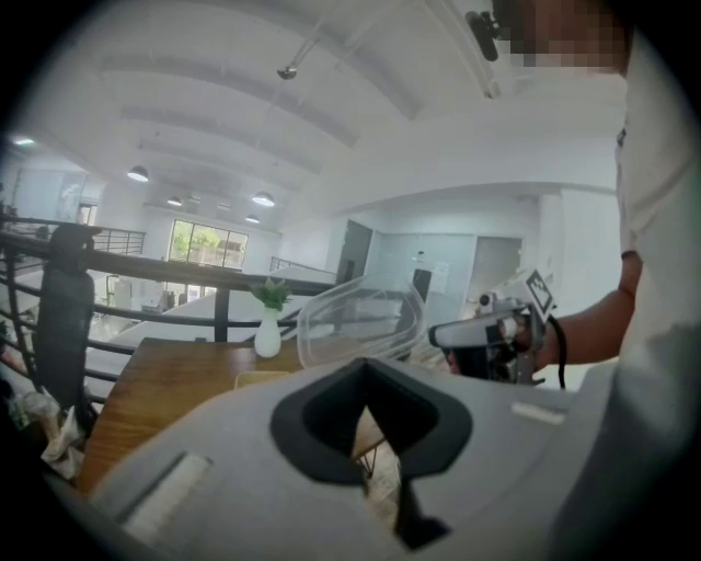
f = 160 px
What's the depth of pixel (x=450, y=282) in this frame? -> roughly 324.8 cm
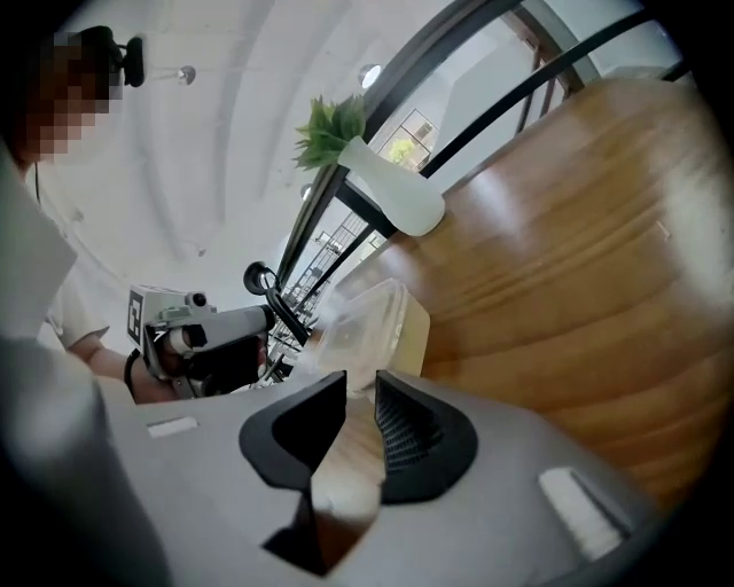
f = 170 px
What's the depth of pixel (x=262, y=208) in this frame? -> roughly 449.5 cm
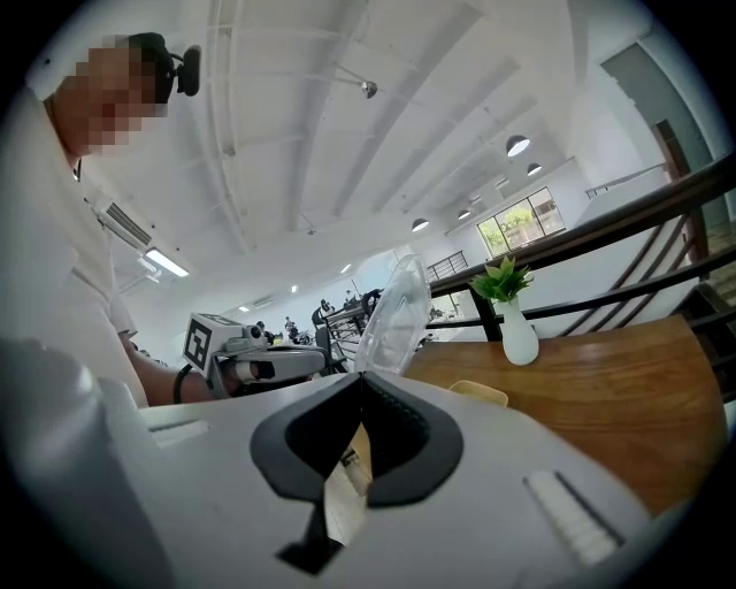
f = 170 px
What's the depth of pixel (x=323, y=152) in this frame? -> roughly 275.1 cm
